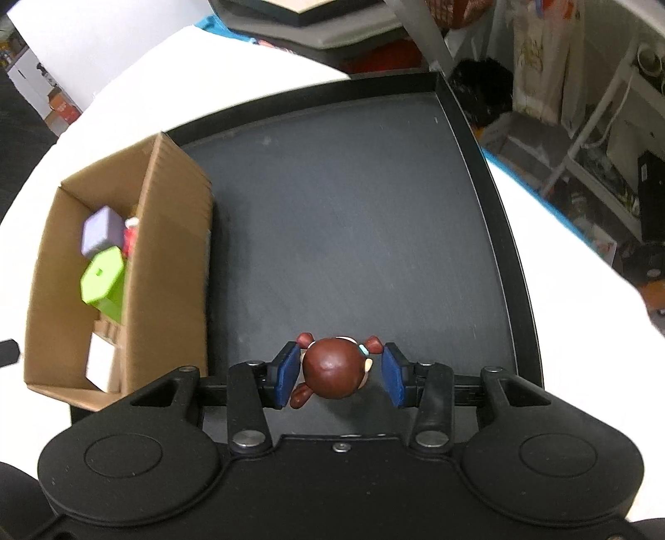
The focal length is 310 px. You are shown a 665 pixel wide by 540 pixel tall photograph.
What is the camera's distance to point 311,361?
4.85 inches

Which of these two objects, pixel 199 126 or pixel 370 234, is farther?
pixel 199 126

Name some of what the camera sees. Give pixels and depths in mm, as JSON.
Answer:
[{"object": "black tray", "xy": [374, 233], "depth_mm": 238}, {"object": "cardboard box", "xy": [173, 250], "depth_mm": 187}]

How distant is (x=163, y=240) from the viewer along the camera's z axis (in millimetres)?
178

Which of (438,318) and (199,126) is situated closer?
(438,318)

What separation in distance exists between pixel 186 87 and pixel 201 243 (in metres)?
0.317

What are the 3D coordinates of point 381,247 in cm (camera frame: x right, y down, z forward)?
(3.7, -1.7, 23.3)

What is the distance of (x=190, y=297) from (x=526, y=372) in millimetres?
239

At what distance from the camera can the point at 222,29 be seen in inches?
18.51

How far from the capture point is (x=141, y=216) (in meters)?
0.160

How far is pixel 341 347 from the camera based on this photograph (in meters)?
0.125

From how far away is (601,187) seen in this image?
0.402m

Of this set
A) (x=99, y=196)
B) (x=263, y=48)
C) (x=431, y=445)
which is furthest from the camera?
(x=263, y=48)

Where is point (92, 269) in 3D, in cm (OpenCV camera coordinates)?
(-20.7, -0.2, 21.0)

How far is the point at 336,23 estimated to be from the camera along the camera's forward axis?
408 mm

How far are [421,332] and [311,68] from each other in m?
0.321

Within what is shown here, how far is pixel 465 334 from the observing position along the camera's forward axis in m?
0.204

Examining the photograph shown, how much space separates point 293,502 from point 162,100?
509 mm
